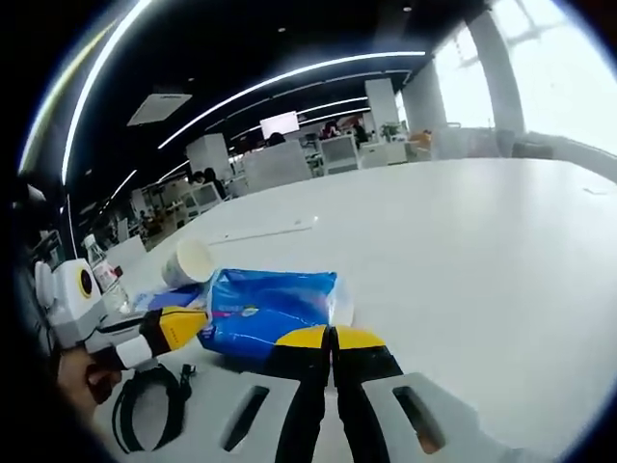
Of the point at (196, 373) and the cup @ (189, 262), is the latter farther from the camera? yep
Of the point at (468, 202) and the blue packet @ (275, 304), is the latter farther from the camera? nope
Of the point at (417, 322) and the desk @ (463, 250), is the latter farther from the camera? yep
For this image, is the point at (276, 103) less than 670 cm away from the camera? yep
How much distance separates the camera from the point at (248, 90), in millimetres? The depth is 3253 mm.
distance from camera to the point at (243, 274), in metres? I'd estimate 0.173 m.
